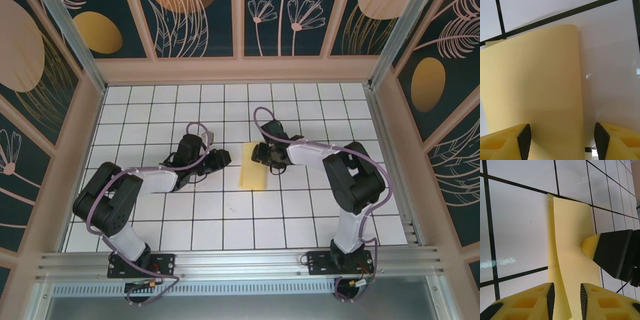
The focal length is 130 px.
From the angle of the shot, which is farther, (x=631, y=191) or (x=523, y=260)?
(x=631, y=191)

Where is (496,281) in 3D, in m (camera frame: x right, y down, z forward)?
(-0.058, 0.038, 0.123)

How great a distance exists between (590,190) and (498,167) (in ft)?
0.62

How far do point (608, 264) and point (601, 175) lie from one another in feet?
0.86

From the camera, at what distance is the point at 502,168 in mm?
141

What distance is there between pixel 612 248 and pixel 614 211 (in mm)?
240

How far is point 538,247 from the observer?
0.16 m

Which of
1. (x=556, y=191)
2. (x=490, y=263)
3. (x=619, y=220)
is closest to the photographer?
(x=490, y=263)

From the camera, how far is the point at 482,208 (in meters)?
0.12

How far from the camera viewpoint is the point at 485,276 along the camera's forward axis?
4.62 inches

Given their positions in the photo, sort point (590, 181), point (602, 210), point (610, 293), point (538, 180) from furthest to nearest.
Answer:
1. point (602, 210)
2. point (590, 181)
3. point (538, 180)
4. point (610, 293)

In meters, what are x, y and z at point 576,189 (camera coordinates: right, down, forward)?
(0.029, -0.091, 0.235)

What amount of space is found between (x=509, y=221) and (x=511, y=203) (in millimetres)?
21

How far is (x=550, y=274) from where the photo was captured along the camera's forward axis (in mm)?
169

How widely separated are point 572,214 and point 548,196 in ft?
0.18

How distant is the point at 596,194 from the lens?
29.1 cm

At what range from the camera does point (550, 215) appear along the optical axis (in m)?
0.18

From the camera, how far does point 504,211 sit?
0.450ft

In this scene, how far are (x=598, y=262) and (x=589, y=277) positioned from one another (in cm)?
7.6

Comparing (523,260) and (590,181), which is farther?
(590,181)

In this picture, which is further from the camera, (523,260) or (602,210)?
(602,210)

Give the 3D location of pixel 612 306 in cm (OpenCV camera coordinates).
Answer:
(2.7, 3.4, 6.5)

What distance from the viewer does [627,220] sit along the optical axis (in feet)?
1.41
